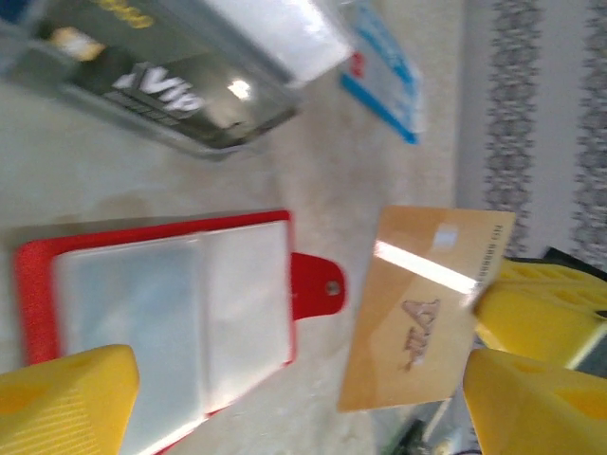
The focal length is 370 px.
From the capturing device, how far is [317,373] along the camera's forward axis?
295 mm

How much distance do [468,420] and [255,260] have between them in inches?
27.09

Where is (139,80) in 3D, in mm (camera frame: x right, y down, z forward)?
(-55, -53, 130)

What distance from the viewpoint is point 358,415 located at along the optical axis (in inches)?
14.36

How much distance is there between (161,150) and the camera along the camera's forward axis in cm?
17.0

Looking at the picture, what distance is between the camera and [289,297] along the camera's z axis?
0.809 feet

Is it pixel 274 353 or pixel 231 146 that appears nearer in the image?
pixel 231 146

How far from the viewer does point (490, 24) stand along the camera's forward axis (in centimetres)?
64.5

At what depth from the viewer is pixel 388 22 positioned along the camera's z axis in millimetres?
367

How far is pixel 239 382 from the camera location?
0.21 metres

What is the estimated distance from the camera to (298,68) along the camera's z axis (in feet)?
0.52

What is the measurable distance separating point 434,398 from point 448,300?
0.05 m

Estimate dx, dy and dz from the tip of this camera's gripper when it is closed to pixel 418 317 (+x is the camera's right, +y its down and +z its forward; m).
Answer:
(0.043, -0.003, 0.042)

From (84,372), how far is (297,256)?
0.18m

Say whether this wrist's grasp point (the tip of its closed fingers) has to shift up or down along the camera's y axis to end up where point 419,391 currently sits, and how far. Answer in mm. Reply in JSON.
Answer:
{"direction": "down", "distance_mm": 30}

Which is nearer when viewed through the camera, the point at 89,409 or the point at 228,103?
the point at 89,409

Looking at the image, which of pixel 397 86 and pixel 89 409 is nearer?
pixel 89 409

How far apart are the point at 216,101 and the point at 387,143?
26.8 centimetres

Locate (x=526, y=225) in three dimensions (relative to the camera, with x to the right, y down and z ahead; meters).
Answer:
(0.388, -0.009, 0.624)

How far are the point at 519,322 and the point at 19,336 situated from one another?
178 mm

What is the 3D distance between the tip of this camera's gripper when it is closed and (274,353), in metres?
0.15

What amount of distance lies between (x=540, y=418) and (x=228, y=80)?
135 millimetres

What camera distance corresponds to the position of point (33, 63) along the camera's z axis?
0.12 meters

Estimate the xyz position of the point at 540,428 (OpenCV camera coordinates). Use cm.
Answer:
(4.4, 3.6, 6.6)

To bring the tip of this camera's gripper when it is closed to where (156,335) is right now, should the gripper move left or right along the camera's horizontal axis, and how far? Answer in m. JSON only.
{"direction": "left", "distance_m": 0.061}

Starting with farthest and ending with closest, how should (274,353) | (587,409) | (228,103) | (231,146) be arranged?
(274,353) → (231,146) → (228,103) → (587,409)

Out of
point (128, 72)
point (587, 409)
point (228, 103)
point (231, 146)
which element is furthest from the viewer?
point (231, 146)
